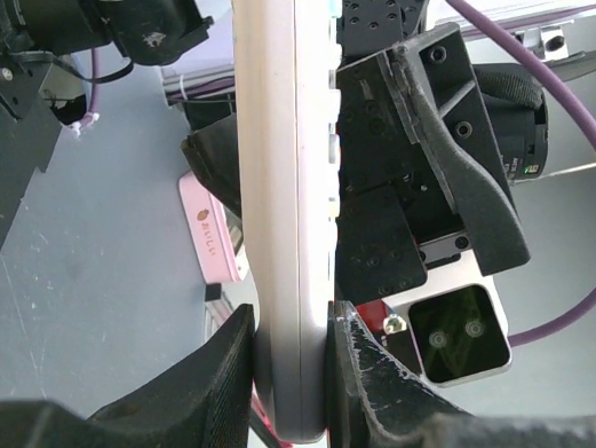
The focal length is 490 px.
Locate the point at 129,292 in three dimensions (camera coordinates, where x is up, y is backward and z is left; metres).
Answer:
(-0.074, -0.540, 0.180)

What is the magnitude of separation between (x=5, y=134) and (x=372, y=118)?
1.037 ft

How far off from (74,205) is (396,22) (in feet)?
1.098

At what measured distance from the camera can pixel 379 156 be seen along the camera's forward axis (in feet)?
0.662

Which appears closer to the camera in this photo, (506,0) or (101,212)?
(101,212)

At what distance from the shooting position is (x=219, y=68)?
0.799 meters

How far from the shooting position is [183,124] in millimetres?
854

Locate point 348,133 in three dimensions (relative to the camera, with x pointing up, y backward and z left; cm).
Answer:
(3.7, -19.9, -2.1)

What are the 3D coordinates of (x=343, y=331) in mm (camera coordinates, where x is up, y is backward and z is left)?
(-25, -112, -11)

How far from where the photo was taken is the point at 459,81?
0.581 ft

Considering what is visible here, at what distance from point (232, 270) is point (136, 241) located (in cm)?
24.9

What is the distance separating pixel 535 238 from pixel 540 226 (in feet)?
0.369

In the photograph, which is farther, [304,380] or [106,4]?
[106,4]

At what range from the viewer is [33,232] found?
15.59 inches

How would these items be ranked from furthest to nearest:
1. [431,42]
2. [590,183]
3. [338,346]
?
[590,183], [431,42], [338,346]

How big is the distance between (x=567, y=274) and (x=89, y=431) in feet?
11.021

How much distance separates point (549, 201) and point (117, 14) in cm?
344.5

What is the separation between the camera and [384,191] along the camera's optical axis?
0.207 meters

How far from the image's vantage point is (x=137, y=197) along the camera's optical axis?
611 millimetres

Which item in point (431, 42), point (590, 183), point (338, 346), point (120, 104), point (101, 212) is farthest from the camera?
point (590, 183)

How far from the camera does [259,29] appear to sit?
9.4 centimetres

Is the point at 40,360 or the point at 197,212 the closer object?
the point at 40,360

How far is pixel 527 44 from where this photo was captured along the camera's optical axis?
77.3 centimetres
